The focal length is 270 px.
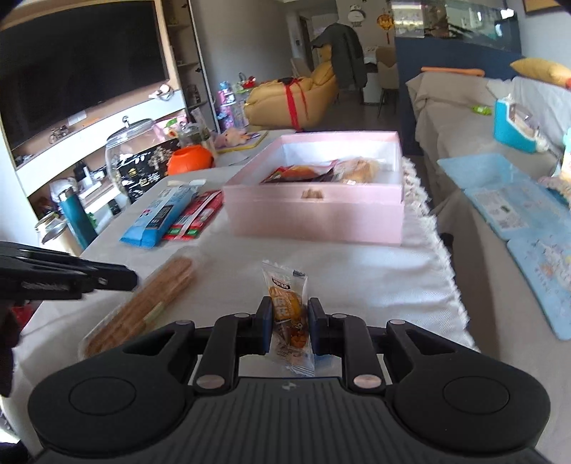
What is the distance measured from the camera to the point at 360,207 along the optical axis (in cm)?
24.5

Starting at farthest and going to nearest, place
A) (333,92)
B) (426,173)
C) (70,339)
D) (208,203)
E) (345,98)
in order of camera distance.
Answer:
(345,98), (333,92), (426,173), (208,203), (70,339)

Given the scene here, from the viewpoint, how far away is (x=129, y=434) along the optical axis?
0.033 meters

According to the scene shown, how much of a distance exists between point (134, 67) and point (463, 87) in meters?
2.502

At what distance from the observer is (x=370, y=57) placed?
103.92 inches

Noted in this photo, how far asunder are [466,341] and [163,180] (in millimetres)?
646

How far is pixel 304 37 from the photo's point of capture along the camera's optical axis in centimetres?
460.8

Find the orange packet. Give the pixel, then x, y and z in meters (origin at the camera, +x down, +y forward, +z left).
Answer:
[289, 314], at (0.034, 0.122, 0.000)

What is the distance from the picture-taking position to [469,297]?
358 millimetres

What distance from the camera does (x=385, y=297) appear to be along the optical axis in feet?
0.685

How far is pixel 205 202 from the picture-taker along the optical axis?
394mm

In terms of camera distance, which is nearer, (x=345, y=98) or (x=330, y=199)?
(x=330, y=199)

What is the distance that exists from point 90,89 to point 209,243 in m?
2.138

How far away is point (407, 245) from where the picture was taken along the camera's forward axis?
0.252 metres

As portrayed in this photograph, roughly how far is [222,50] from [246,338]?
12.386ft

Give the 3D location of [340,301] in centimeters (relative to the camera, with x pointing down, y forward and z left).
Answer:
(5.0, 21.6, -4.4)

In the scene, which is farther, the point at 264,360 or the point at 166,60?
the point at 166,60

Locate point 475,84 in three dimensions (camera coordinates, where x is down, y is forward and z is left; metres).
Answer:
(-0.922, 1.071, -1.099)
